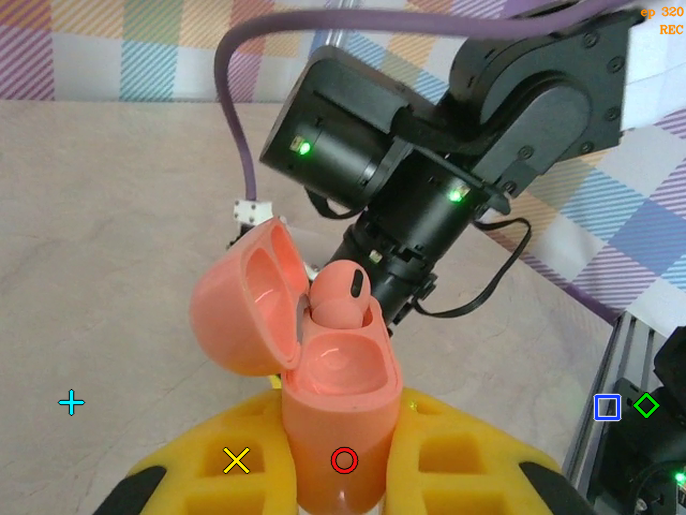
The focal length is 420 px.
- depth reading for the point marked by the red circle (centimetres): 6.8
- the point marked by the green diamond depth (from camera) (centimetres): 41.1
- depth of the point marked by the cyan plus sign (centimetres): 26.9
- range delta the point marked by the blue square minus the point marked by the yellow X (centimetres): 40.0
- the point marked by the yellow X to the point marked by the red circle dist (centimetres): 1.8
